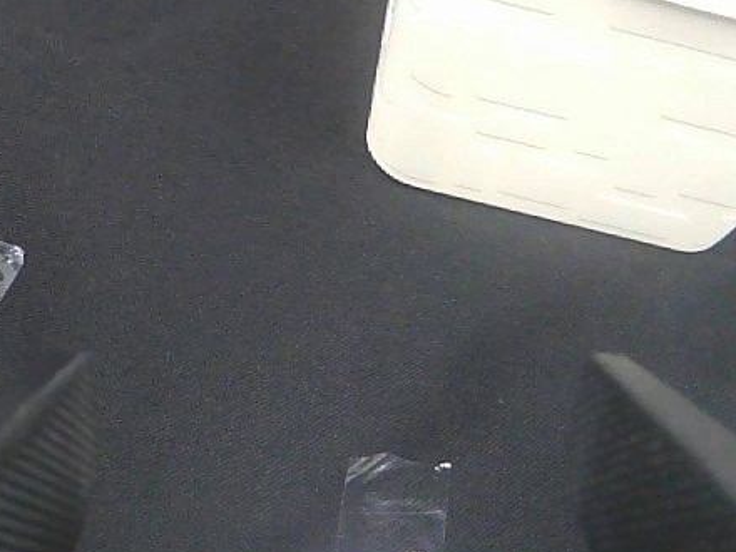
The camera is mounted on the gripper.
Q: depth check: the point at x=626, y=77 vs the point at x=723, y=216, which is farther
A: the point at x=723, y=216
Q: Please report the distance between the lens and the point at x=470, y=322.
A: 42.3 centimeters
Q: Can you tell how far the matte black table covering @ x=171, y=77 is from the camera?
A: 46.6 centimeters
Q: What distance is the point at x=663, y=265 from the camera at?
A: 47.1 centimeters
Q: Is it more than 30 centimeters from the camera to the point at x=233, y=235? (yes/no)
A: yes
